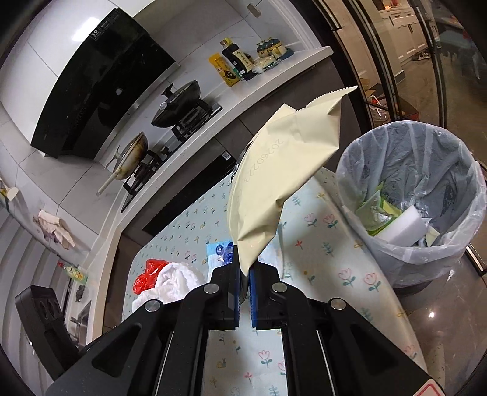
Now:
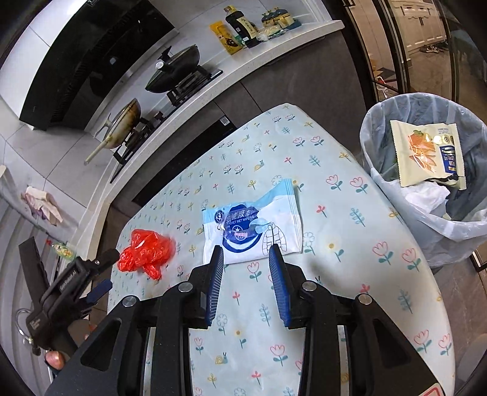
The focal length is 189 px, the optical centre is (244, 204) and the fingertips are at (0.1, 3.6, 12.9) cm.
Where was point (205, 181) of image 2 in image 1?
[208, 218]
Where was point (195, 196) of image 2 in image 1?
[200, 230]
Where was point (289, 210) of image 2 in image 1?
[273, 245]
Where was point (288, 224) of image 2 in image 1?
[271, 256]
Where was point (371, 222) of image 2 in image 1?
[338, 253]
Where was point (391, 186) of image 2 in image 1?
[356, 221]
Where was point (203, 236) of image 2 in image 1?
[207, 266]
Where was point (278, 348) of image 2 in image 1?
[264, 353]
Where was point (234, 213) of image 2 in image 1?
[231, 248]
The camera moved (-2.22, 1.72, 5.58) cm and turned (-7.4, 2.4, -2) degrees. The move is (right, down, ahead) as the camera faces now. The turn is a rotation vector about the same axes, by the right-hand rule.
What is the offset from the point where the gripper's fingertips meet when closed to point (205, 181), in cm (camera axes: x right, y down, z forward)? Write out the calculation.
Same point in image 1: (208, 218)
Lens distortion: too large to triangulate
Estimated depth ≈ 35.7 cm
Right of the camera ≈ -7.6 cm
Down from the camera ≈ -4.5 cm
Offset = (right, down, depth) - fingertips = (-7.6, -4.5, 35.7) - (0.1, 3.6, 12.9) = (-7.7, -8.1, 22.8) cm
Between the fingers? no
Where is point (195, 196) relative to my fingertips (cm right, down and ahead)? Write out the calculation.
Same point in image 1: (200, 230)
Lens distortion: small
Corrected for the turn = (200, 230) rotated by (7.4, -2.4, 2) degrees = (192, 204)
Parallax in y = 204 - 196 = 8 px, too small to triangulate
Estimated depth ≈ 35.4 cm
Right of the camera ≈ -9.5 cm
Down from the camera ≈ -1.7 cm
Offset = (right, down, depth) - fingertips = (-9.5, -1.7, 35.4) - (0.1, 3.6, 12.9) = (-9.6, -5.3, 22.5) cm
Between the fingers? no
